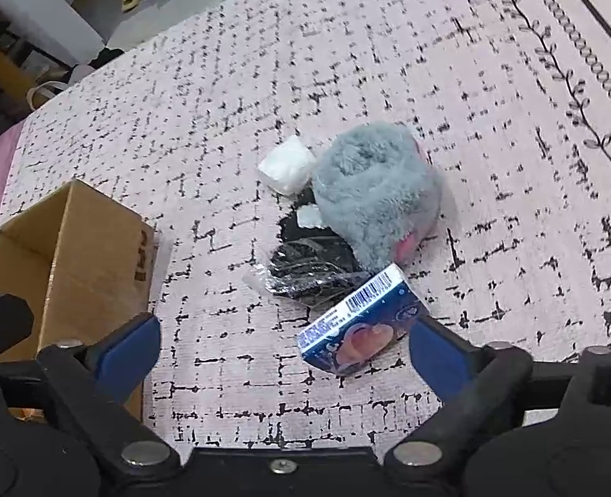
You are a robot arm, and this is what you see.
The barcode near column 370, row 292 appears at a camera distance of 0.248 m.
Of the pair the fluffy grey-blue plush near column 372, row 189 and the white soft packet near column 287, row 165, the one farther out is the white soft packet.
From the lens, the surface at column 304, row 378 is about 0.296 m away.
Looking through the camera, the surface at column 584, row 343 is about 0.221 m away.
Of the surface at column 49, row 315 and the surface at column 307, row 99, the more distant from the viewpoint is the surface at column 307, row 99.
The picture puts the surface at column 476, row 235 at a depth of 0.285 m.
